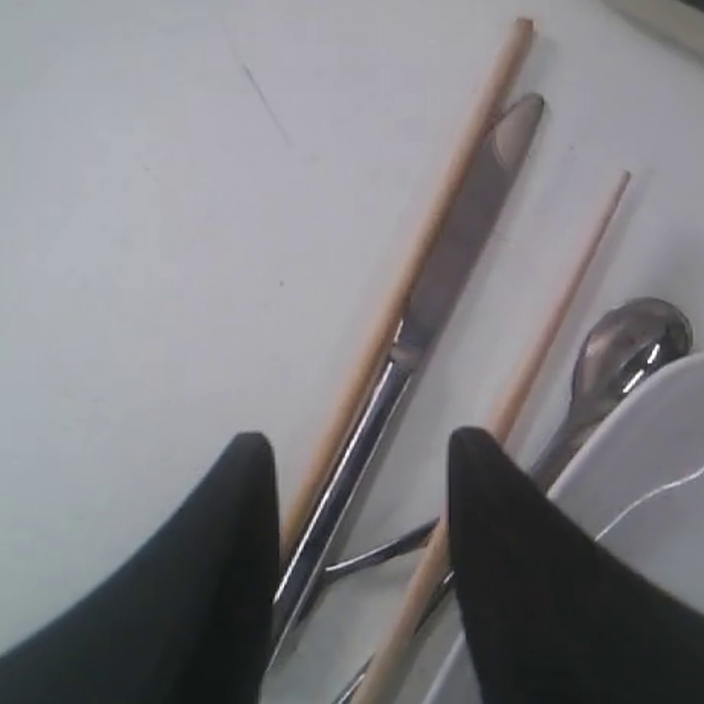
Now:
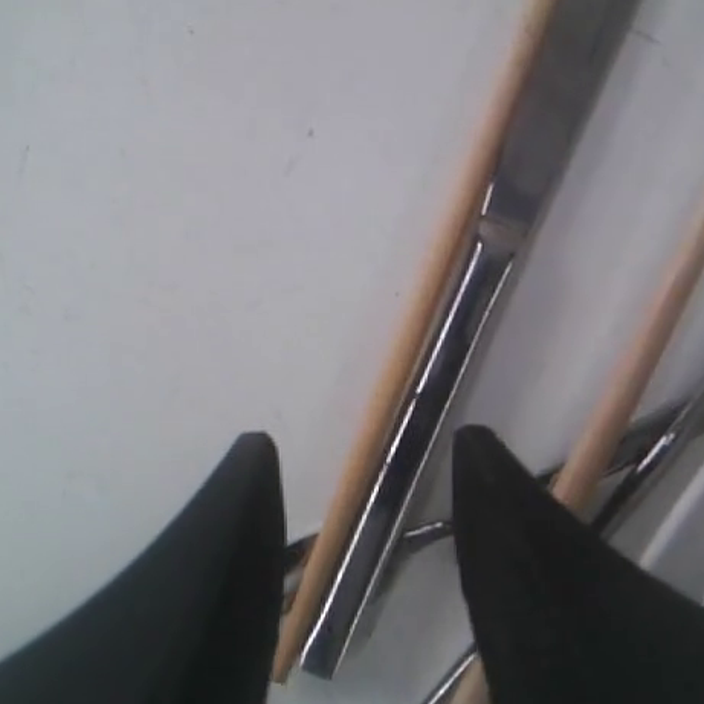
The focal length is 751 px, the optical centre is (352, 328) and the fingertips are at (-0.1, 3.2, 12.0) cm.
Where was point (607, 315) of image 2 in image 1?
[474, 415]
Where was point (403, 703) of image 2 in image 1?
out of view
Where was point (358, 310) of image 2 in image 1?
[302, 405]
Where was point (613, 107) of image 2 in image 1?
[482, 278]
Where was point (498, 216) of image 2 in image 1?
[404, 343]
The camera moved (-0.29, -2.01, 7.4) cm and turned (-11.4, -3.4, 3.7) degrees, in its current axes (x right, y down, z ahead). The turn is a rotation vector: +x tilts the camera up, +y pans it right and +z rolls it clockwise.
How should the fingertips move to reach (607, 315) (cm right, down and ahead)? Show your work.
Match in image 1: (474, 415)
Lens distortion: small
Corrected for the turn = (474, 415) rotated by (11.4, 3.4, -3.7) degrees = (521, 256)
Disparity in x = 521 - 607 = -86 px
Pixels from centre = 521 - 352 = 169 px
Depth = (focal length * move right - pixels from centre * move ahead) / disparity = (751 * (-0.29) - 169 * 7.4) / (-86) = (-217.79 - 1250.6) / (-86) = -1468.39 / (-86) = 17.1 cm
Right of the camera = (x - centre x) * depth / focal length = (607 - 352) * 17.1 / 751 = 5.8 cm
Down from the camera = (y - centre y) * depth / focal length = (315 - 328) * 17.1 / 751 = -0.3 cm
Offset = (right, down, depth) - fingertips = (5.8, -0.3, 17.1) - (-0.1, 3.2, 12.0) = (5.9, -3.5, 5.1) cm
Is that point where the fingertips would close? no
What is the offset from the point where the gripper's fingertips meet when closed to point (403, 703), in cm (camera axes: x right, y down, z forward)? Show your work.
Match in image 1: out of view, so can't triangulate
Estimated depth ~ 18.0 cm
Right of the camera = (x - centre x) * depth / focal length = (403 - 352) * 18.0 / 751 = 1.2 cm
Down from the camera = (y - centre y) * depth / focal length = (703 - 328) * 18.0 / 751 = 9.0 cm
Offset = (right, down, depth) - fingertips = (1.2, 9.0, 18.0) - (-0.1, 3.2, 12.0) = (1.3, 5.8, 6.0) cm
Is that point where the fingertips would close? no
